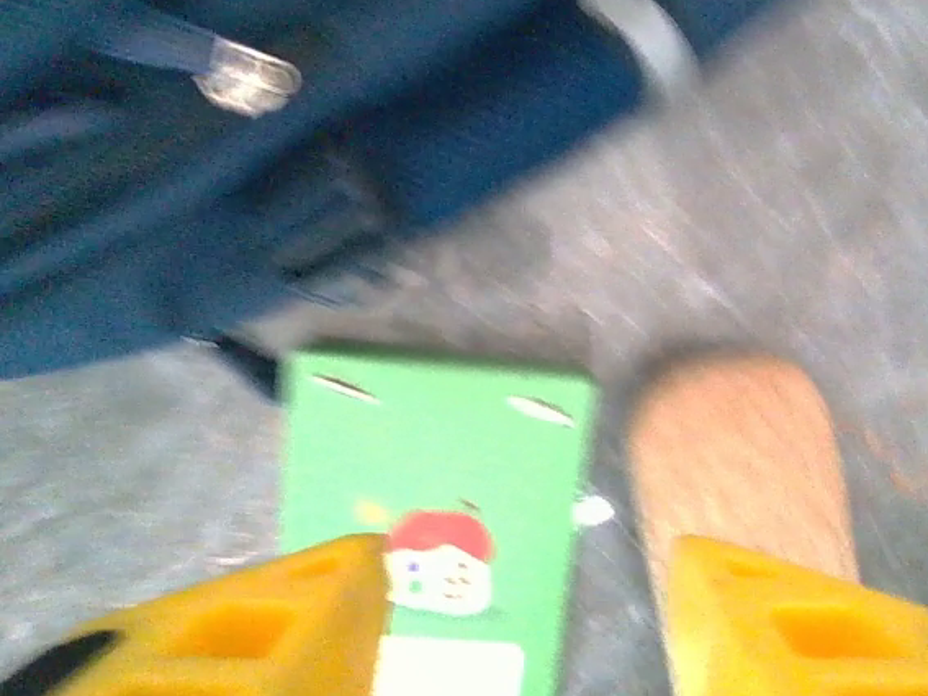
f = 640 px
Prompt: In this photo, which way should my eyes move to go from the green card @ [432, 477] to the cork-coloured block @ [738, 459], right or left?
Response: Right.

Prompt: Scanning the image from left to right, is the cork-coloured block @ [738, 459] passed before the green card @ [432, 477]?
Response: No.

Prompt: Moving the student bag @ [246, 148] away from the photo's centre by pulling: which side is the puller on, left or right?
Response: Left.

